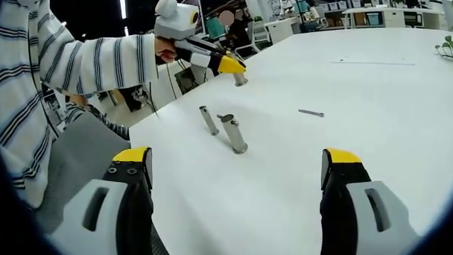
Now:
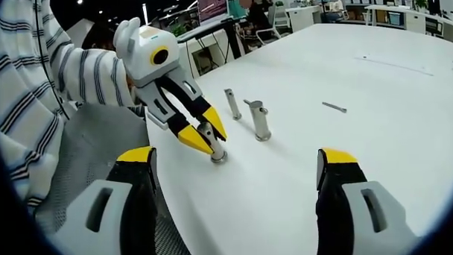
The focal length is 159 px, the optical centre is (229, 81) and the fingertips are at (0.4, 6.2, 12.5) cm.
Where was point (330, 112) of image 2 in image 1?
[306, 118]
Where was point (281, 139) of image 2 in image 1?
[257, 150]
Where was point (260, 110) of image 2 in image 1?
[231, 123]
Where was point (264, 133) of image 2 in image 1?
[240, 146]
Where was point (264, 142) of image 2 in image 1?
[241, 155]
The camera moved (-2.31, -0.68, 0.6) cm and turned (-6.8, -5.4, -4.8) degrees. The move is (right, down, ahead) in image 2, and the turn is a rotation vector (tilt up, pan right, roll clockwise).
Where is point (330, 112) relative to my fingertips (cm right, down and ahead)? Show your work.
In image 1: (306, 118)
Lens distortion: too large to triangulate
Depth by eye: about 23.3 cm
Right of the camera: about 17.5 cm
Down from the camera: about 5.4 cm
From the fingertips = (right, down, depth) - fingertips = (17.5, 5.4, 23.3) - (0.4, 6.2, 12.5) = (17.1, -0.8, 10.8) cm
Between the fingers? no
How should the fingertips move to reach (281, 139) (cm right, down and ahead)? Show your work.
In image 1: (257, 150)
Lens distortion: too large to triangulate
Depth by eye: about 22.4 cm
Right of the camera: about 7.9 cm
Down from the camera: about 8.9 cm
From the fingertips = (right, down, depth) - fingertips = (7.9, 8.9, 22.4) - (0.4, 6.2, 12.5) = (7.5, 2.7, 9.9) cm
Between the fingers? no
